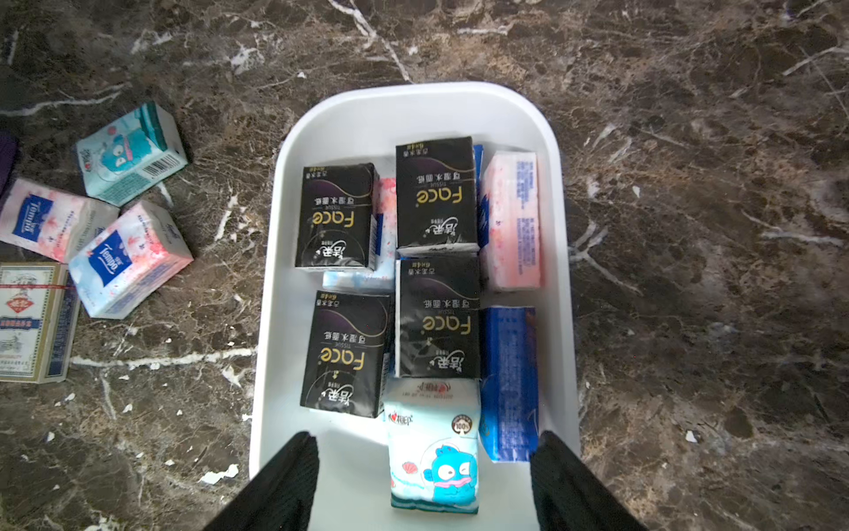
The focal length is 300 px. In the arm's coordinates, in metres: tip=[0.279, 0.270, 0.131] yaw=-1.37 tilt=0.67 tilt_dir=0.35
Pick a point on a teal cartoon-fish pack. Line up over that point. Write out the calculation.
Teal cartoon-fish pack: pixel (434, 450)
Where the gripper would land: (436, 401)
Error right in the image ≈ -0.002 m
Error up in the image ≈ -0.024 m
Image right, in the arm's axes = (cos(yaw), sin(yaw)) = (cos(-1.37), sin(-1.37)) = (0.199, -0.980)
Image up, in the arm's axes = (-sin(yaw), cos(yaw)) = (0.980, 0.199)
Move = error right * image right + error up * image up = -0.002 * (0.199, -0.980) + (-0.024) * (0.980, 0.199) = (-0.024, -0.003) m
New position = tip + move = (0.279, 0.270) + (-0.024, -0.003) = (0.255, 0.267) m
Distance to move = sqrt((-0.024)^2 + (-0.003)^2) = 0.024 m
Already lined up (within 0.02 m)? 0.024 >= 0.02, so no
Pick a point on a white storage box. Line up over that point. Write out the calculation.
White storage box: pixel (413, 99)
Where the gripper would land: (436, 401)
Error right in the image ≈ -0.012 m
Error up in the image ≈ 0.163 m
Image right, in the arm's axes = (cos(yaw), sin(yaw)) = (cos(-1.37), sin(-1.37)) = (0.199, -0.980)
Image up, in the arm's axes = (-sin(yaw), cos(yaw)) = (0.980, 0.199)
Move = error right * image right + error up * image up = -0.012 * (0.199, -0.980) + 0.163 * (0.980, 0.199) = (0.157, 0.044) m
New position = tip + move = (0.279, 0.270) + (0.157, 0.044) = (0.436, 0.314) m
Distance to move = sqrt(0.157^2 + 0.044^2) = 0.163 m
Already lined up (within 0.02 m)? 0.163 >= 0.02, so no
